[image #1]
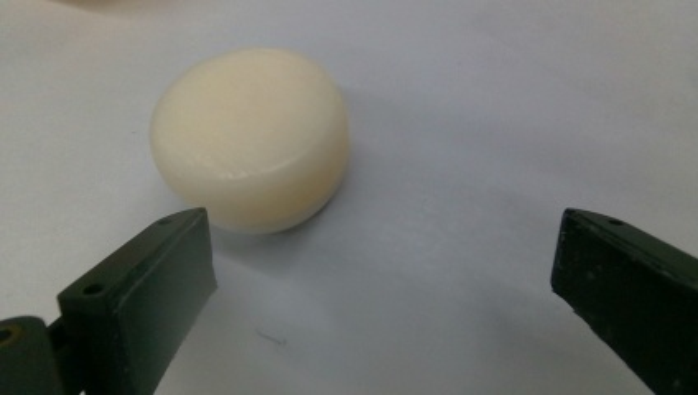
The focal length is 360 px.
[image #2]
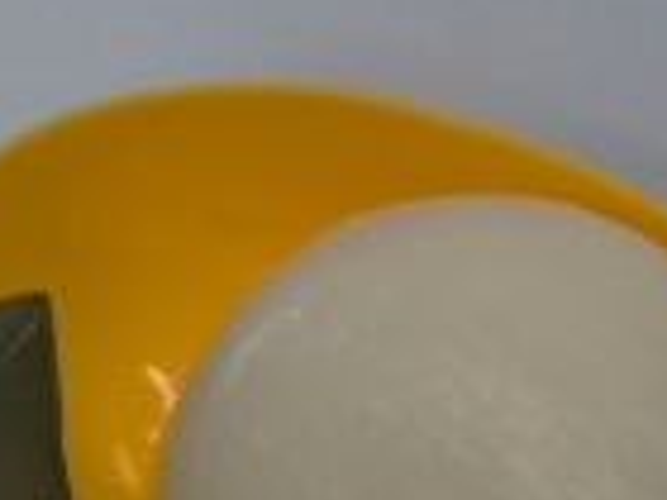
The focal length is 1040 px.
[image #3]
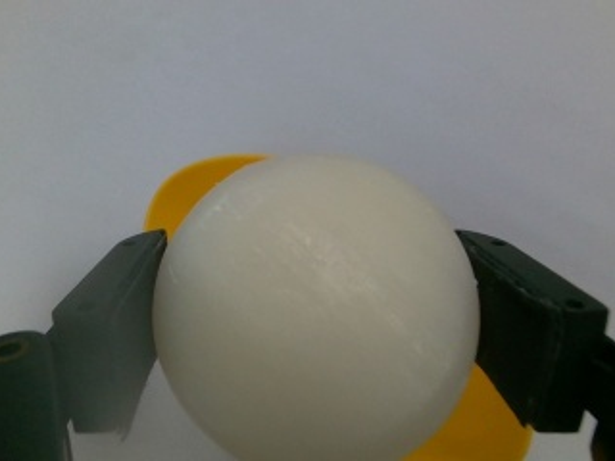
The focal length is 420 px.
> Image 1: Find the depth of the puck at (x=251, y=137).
~11.0 cm
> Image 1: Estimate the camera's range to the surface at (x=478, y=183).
~14.1 cm
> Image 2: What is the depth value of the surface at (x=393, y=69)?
~18.1 cm
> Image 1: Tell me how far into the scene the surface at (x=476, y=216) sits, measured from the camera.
~13.4 cm
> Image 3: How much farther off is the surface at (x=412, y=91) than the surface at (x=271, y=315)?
~14.6 cm
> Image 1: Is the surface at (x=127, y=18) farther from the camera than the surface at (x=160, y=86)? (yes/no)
yes
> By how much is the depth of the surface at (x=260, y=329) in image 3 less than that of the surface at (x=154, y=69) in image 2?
11.4 cm
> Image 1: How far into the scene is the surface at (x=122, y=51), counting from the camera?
~18.9 cm
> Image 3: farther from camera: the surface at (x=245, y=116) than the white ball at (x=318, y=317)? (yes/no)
yes
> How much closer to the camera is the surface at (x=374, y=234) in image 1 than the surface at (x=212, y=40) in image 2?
5.4 cm
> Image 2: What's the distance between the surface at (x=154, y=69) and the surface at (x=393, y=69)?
~4.2 cm
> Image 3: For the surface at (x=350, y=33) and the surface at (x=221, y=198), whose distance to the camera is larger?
the surface at (x=350, y=33)
